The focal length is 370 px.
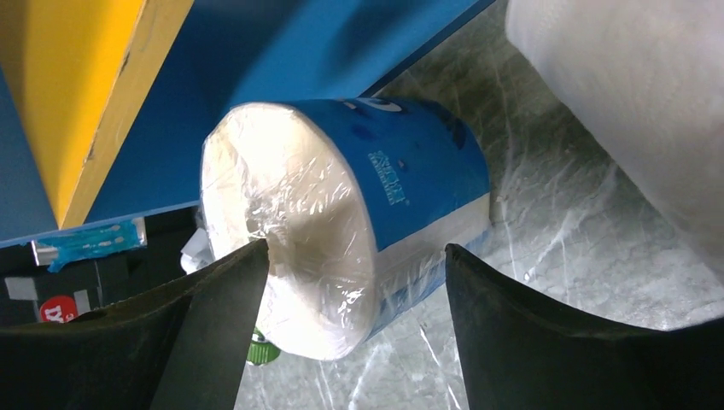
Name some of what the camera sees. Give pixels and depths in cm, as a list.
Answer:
- plain roll [632,111]: 7.9 cm

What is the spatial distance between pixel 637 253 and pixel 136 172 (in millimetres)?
320

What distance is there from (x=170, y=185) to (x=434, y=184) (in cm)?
23.5

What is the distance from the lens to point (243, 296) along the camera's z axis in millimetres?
122

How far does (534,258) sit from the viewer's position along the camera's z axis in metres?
0.188

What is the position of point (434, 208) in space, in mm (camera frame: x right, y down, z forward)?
(26, 2, 146)

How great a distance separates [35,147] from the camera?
231mm

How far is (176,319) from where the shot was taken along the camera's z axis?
0.081 metres

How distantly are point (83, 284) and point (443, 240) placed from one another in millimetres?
355

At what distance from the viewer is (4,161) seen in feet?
0.760

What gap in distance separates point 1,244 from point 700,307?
36.2cm

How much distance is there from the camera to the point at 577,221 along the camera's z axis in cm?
17.1

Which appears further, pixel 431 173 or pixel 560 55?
pixel 431 173

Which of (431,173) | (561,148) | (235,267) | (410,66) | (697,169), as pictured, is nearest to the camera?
(697,169)

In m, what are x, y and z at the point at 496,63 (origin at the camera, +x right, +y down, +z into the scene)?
(0.062, -0.068, 0.180)

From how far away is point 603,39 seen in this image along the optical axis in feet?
0.247

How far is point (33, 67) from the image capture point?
189mm

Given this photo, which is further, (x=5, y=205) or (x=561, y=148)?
(x=5, y=205)
